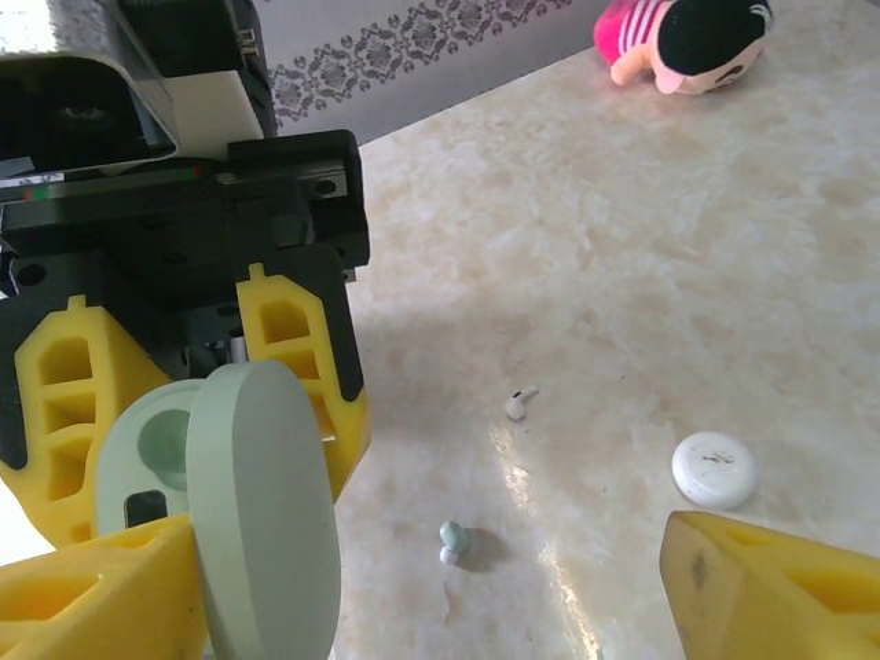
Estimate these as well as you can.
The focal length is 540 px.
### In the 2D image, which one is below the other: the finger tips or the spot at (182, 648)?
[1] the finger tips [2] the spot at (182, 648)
2

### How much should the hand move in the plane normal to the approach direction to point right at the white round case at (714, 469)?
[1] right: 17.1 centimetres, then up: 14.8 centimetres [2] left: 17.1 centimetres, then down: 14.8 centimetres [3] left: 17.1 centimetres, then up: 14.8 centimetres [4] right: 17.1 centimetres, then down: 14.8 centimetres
4

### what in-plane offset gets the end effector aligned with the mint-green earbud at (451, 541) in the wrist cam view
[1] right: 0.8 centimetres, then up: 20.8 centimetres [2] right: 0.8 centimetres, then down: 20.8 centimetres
2

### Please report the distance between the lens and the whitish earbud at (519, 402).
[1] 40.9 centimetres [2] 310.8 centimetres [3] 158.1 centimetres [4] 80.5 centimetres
1

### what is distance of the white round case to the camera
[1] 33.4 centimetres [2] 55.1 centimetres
1

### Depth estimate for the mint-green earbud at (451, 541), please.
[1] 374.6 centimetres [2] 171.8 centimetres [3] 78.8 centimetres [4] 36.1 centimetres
4

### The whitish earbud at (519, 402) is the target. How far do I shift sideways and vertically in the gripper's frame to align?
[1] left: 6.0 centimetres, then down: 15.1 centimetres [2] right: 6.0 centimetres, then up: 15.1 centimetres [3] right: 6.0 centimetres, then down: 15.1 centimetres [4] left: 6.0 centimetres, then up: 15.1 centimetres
3

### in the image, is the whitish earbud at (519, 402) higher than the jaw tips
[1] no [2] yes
2

